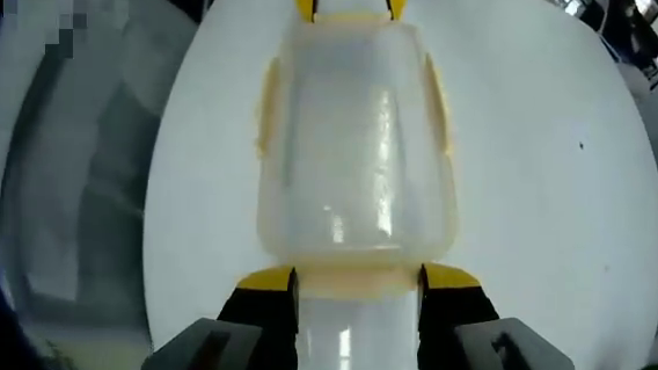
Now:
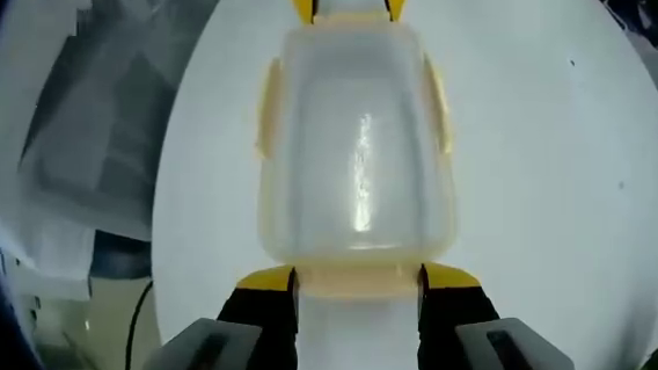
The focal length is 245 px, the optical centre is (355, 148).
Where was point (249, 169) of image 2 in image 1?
hidden
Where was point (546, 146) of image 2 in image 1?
[543, 255]
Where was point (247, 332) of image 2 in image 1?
on the gripper
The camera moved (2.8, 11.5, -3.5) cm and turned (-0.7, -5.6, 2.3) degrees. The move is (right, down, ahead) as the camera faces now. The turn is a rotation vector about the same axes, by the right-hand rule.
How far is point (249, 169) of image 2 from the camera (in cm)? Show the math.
Match in image 1: hidden, so can't triangulate
Estimated depth ~ 21.3 cm
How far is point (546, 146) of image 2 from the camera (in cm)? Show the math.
Match in image 1: (543, 255)
Lens distortion: too large to triangulate
Estimated depth ~ 21.6 cm
